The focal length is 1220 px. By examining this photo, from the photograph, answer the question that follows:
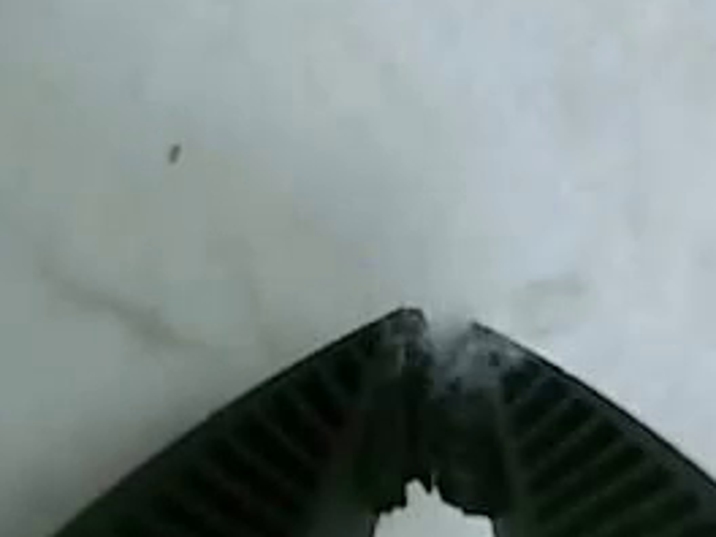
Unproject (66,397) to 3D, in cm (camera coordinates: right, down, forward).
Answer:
(-3.7, 1.6, 16.6)

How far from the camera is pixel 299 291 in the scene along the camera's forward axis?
0.167 metres

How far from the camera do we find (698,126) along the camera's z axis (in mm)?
167

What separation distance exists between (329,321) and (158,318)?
22 millimetres

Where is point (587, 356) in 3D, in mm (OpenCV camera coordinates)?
(31, 12, 167)

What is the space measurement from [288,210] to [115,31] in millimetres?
33

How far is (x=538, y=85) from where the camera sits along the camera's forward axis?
0.549ft

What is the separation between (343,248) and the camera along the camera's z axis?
0.548 feet

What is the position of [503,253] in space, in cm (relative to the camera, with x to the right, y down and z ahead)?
(2.0, -0.2, 16.7)

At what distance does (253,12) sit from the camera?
0.548 ft

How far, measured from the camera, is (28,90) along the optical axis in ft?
0.545

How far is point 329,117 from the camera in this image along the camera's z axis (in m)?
0.167

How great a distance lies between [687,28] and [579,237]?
0.111 ft

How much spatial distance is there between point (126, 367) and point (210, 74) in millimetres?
40

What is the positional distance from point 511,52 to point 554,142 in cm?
1.4

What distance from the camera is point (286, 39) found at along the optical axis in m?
0.167

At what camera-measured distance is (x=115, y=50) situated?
0.166 m
